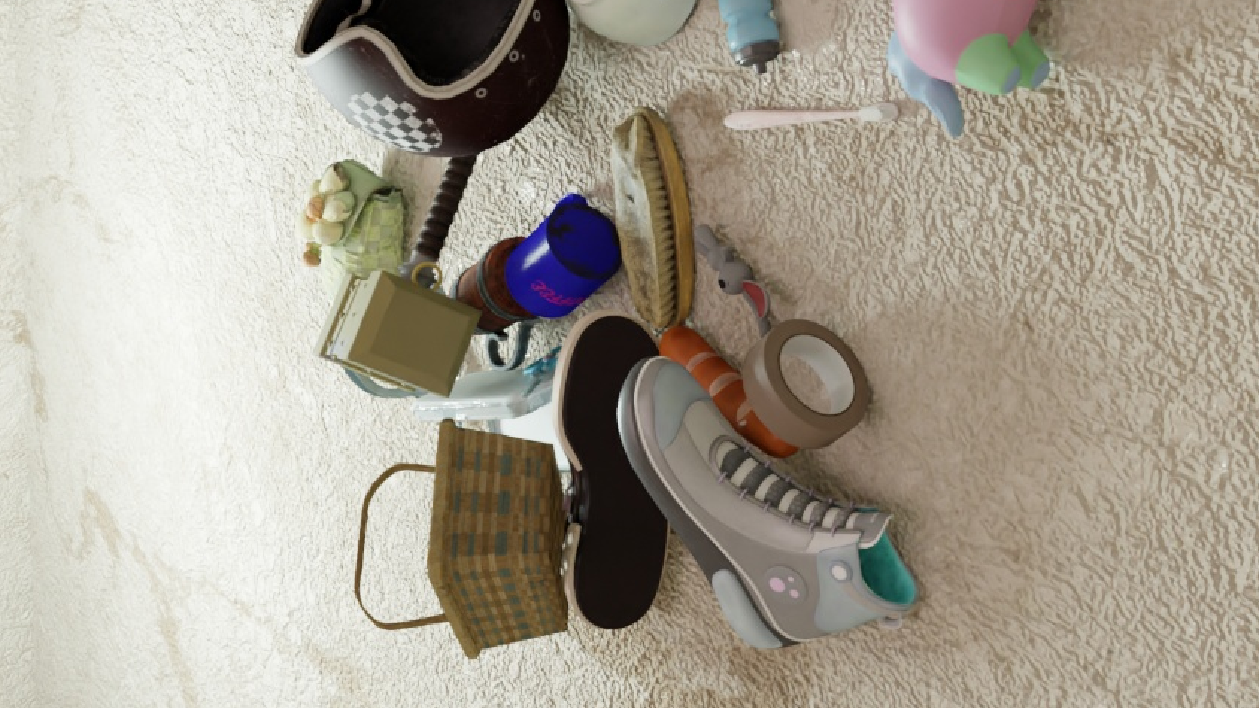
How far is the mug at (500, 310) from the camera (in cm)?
134.9
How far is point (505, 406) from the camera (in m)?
1.292
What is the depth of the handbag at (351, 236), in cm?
155.7
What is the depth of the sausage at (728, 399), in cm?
112.6
